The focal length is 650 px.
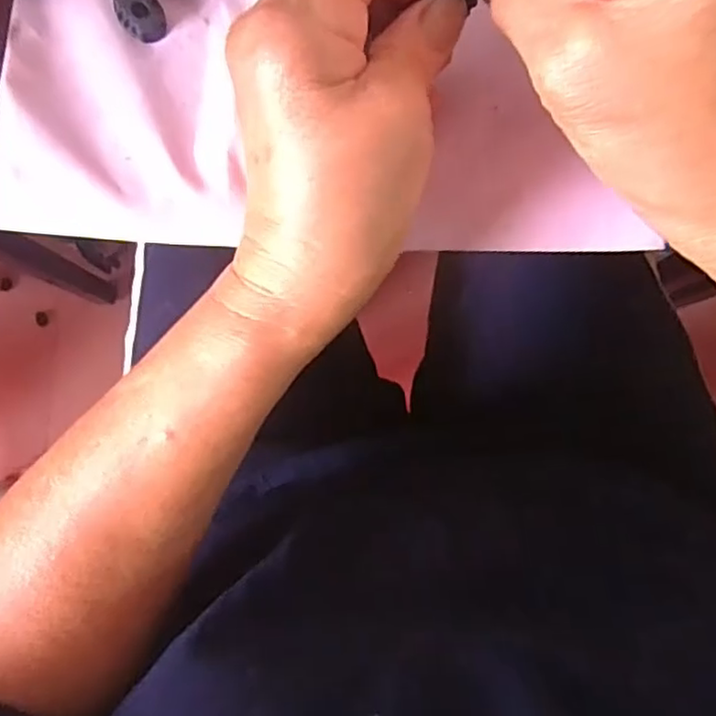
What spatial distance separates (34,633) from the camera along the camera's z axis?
0.744 ft

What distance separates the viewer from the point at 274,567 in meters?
0.248

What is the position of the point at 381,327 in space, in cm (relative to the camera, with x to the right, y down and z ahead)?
(3.4, -4.6, 96.2)

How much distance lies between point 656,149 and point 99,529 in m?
0.210

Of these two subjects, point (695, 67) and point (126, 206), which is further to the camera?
point (126, 206)

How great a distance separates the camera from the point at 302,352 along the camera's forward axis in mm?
212

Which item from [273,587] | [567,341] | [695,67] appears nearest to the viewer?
[695,67]

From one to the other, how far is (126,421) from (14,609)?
78 mm

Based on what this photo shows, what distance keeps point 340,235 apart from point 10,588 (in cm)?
16.9

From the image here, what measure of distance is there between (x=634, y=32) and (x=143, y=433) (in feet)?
0.605

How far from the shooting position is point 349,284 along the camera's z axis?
20.3 centimetres

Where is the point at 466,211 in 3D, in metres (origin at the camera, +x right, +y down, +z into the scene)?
(0.042, -0.058, 0.254)

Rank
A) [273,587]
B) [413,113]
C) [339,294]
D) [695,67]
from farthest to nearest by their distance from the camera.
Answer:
[273,587] → [339,294] → [413,113] → [695,67]

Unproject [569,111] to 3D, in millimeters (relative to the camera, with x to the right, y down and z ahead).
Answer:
(58, -68, 177)

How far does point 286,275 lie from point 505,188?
10.2cm

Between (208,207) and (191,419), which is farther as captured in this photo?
(208,207)

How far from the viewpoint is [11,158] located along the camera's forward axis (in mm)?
245

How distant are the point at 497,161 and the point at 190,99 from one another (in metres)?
0.124

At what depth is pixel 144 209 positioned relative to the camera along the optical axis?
0.251 meters

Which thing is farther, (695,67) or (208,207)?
(208,207)

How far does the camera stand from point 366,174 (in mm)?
186

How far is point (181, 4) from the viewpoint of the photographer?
0.253 metres

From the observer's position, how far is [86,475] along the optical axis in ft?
0.736
